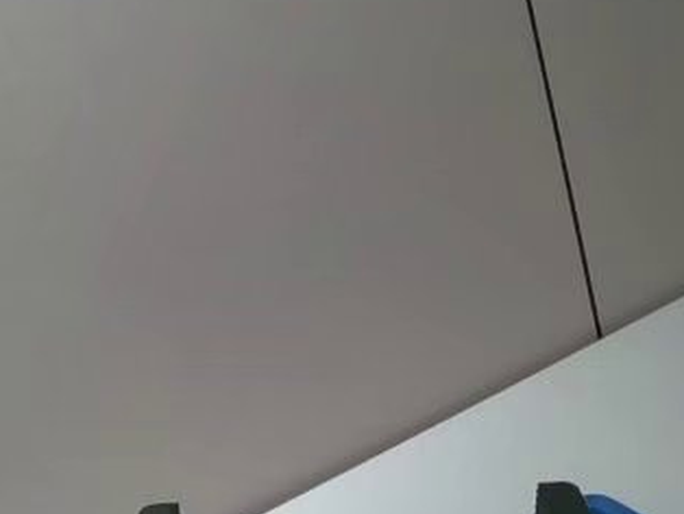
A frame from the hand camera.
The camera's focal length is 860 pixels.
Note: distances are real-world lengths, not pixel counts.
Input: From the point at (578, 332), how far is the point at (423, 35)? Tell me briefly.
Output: Looks like 0.266 m.
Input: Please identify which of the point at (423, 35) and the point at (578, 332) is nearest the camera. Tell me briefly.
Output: It looks like the point at (423, 35) is nearer.
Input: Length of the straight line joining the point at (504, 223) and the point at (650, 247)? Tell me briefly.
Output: Roughly 0.143 m in a straight line.
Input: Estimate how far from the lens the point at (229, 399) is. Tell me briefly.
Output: Depth: 0.568 m.
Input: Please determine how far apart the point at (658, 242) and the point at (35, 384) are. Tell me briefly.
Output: The distance is about 0.486 m.
